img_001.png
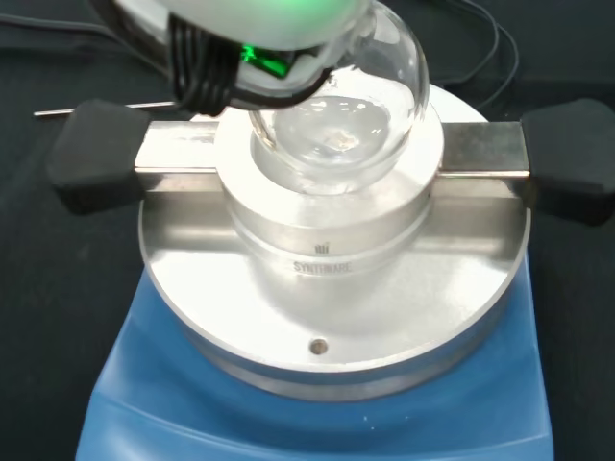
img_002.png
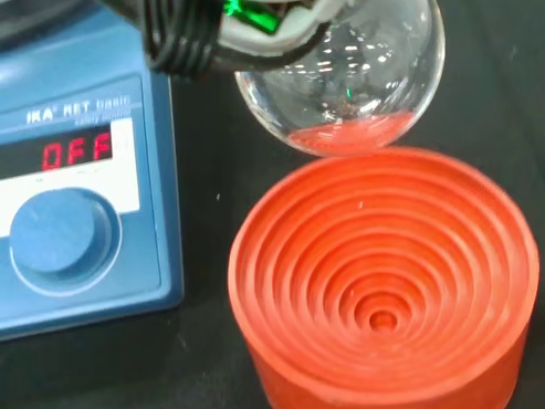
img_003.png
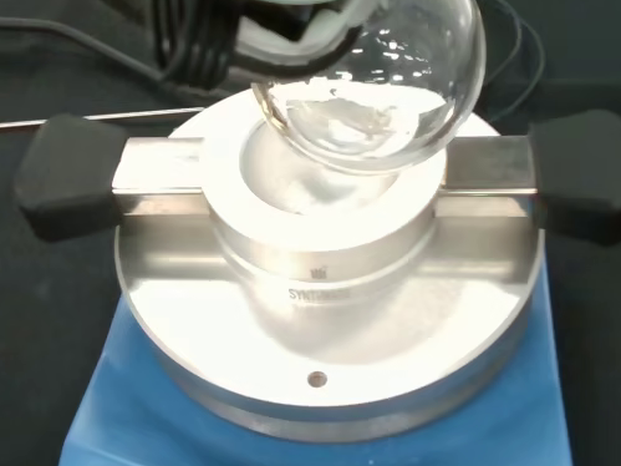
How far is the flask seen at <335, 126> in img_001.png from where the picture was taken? about 6 in
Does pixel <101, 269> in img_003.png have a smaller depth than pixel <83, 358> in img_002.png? no
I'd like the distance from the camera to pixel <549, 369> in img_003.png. about 10 in
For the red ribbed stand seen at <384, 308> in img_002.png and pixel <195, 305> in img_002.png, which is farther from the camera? pixel <195, 305> in img_002.png
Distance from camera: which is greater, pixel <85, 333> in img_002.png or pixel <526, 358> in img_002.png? pixel <85, 333> in img_002.png
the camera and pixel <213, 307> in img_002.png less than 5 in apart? no
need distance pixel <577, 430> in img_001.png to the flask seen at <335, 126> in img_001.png about 7 in
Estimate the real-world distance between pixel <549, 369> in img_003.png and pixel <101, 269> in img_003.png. about 8 in
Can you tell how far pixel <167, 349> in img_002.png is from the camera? about 10 in
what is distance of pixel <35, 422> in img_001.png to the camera about 11 in
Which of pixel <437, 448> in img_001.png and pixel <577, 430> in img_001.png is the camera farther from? pixel <577, 430> in img_001.png
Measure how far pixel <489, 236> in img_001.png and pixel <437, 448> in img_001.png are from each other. about 3 in
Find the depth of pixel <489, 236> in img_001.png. about 8 in
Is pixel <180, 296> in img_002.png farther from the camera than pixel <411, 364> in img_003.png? yes
